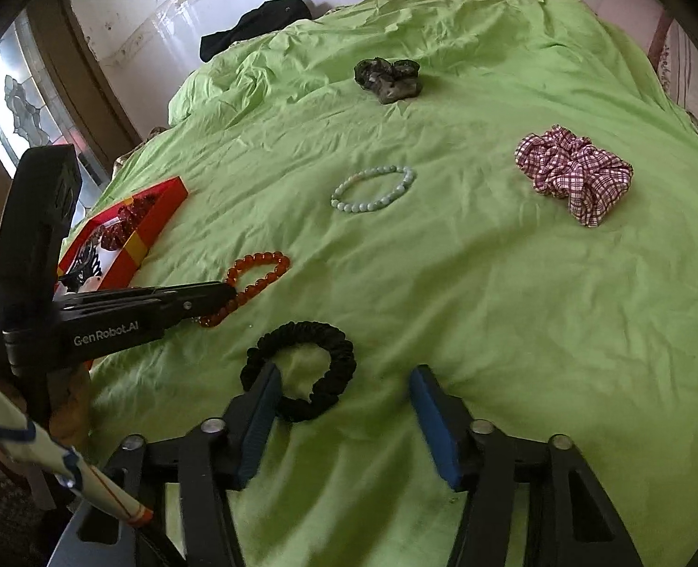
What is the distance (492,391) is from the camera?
9.9 cm

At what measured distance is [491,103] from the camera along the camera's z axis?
0.276m

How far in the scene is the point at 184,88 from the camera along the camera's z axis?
1.778ft

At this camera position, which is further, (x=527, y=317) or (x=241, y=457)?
(x=527, y=317)

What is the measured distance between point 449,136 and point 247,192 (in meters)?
0.204

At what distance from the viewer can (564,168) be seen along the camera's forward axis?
132 millimetres

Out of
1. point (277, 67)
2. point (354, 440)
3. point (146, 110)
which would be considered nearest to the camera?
point (354, 440)

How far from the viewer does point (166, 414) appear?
12.5 centimetres

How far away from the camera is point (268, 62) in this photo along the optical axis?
17.39 inches

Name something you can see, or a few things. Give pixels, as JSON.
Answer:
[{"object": "black cloth", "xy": [252, 20]}, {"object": "black ruffled elastic hair band", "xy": [304, 370]}]

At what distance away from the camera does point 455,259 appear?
147mm

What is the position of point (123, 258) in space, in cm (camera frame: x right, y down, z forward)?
(-23.0, -2.9, 22.6)

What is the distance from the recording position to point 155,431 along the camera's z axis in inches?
4.69

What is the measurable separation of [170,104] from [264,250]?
79.8 cm

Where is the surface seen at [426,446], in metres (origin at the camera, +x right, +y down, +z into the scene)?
(0.029, 0.061, 0.092)

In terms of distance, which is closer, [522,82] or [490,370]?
[490,370]

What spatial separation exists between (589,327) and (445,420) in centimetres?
9.0

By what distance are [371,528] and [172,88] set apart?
4.464ft
